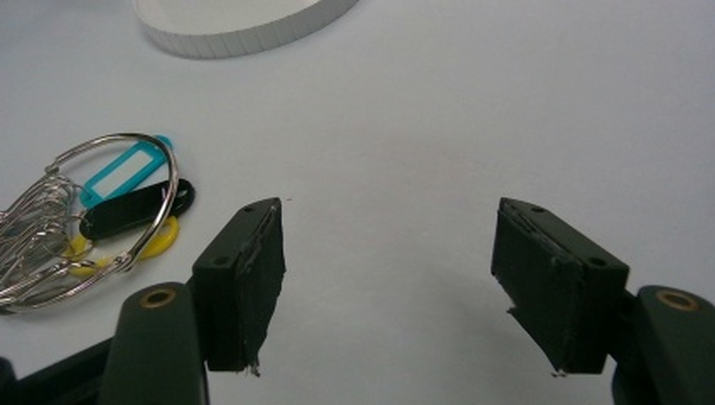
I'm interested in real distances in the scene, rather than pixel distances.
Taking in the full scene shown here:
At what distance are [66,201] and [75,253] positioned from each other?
0.103 feet

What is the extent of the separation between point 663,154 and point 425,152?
9.2 centimetres

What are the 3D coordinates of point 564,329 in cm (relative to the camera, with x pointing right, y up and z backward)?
(3.9, -2.4, -6.9)

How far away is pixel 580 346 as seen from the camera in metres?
0.068

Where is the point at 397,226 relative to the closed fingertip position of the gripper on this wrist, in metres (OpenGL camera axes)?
(0.007, -0.003, -0.030)

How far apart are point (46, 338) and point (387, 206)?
0.139 meters

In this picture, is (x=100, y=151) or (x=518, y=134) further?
(x=100, y=151)

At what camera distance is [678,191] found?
0.441 feet

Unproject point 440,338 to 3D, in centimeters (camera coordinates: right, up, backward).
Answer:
(2.7, -4.4, -11.9)

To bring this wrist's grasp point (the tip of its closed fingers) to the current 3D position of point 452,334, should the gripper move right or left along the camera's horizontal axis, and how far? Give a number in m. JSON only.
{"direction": "right", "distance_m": 0.022}

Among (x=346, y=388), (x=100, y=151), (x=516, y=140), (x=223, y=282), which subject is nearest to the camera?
(x=223, y=282)

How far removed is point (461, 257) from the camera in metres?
0.132

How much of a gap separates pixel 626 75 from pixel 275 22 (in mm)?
181

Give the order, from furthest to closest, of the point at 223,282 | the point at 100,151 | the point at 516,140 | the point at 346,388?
1. the point at 100,151
2. the point at 516,140
3. the point at 346,388
4. the point at 223,282

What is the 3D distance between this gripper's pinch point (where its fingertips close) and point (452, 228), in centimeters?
3.8

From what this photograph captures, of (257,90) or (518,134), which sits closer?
(518,134)

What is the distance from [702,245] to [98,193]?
0.796ft

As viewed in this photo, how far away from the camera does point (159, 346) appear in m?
0.053

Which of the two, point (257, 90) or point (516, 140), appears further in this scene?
point (257, 90)

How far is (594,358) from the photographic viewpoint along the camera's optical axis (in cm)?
6.9

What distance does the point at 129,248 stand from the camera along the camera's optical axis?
0.153 m

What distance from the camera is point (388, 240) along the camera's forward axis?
140mm

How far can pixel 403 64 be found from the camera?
19.3 centimetres

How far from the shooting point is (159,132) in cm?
19.2

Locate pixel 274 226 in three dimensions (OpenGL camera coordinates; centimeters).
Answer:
(-2.0, -0.6, -8.7)

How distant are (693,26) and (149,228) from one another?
10.59 inches

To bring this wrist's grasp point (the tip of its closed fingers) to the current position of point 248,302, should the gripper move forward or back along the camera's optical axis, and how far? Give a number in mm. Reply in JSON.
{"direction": "back", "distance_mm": 43}
